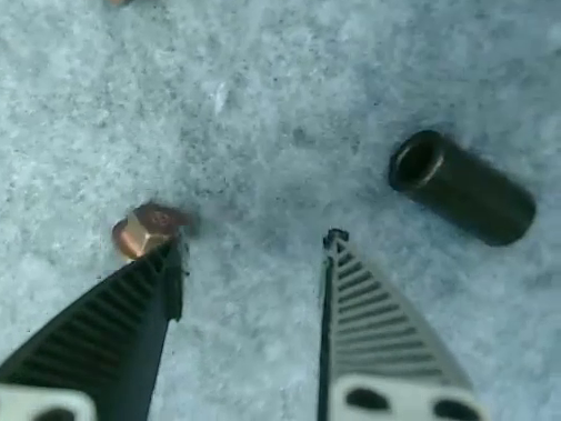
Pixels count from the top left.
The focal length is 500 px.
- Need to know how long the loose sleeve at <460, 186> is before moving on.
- approximately 4.0 centimetres
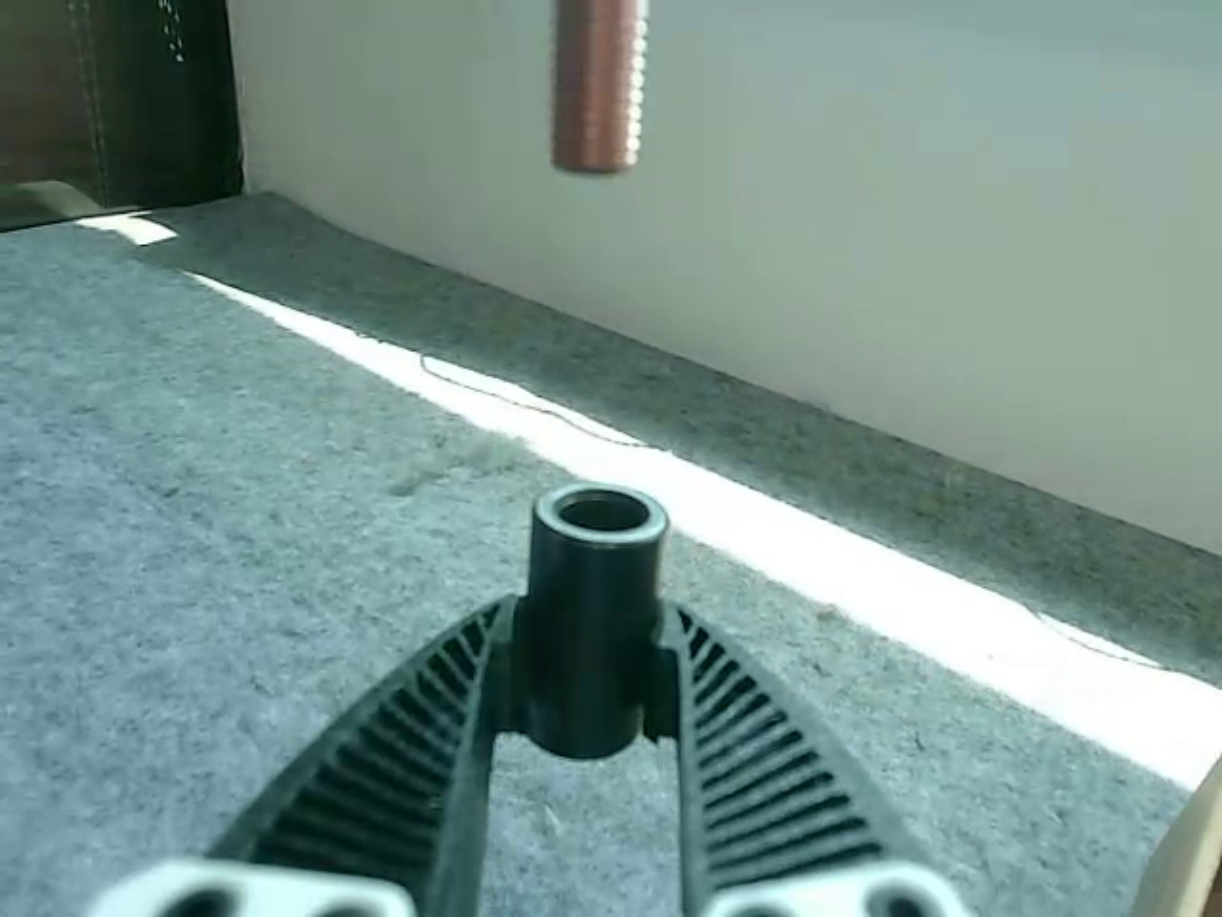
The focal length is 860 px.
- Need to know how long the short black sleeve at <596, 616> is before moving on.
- approximately 3.9 centimetres
